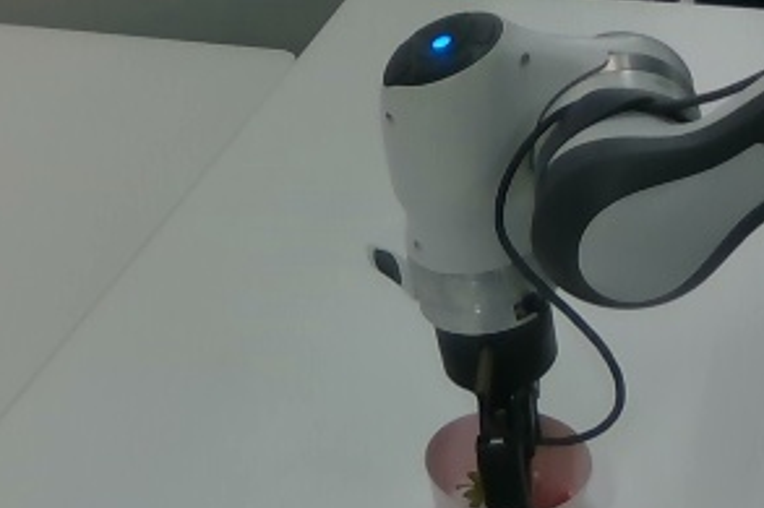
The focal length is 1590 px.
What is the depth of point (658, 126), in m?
0.819
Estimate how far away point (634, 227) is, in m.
0.802
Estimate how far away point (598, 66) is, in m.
0.872
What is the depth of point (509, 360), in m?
0.979
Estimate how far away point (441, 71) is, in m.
0.858
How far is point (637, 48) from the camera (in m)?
0.887
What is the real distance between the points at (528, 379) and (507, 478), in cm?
6.4
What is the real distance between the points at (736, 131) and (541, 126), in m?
0.131
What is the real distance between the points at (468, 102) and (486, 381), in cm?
20.0
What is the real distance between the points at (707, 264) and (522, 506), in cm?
24.1
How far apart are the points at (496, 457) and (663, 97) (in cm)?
25.1
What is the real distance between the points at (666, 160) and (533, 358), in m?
0.213
